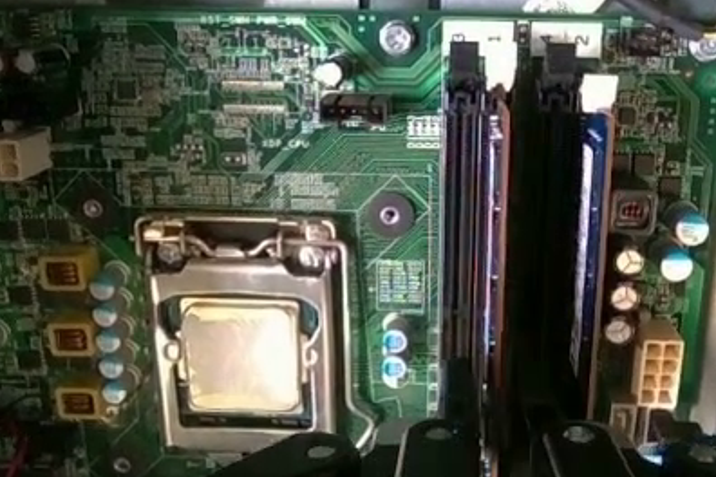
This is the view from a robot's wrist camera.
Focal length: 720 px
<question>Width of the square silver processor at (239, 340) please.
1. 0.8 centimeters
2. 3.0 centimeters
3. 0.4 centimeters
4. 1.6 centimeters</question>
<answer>2</answer>
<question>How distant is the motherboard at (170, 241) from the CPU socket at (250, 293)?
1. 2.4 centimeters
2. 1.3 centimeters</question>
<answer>1</answer>
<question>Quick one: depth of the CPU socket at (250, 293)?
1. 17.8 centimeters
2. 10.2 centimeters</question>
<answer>1</answer>
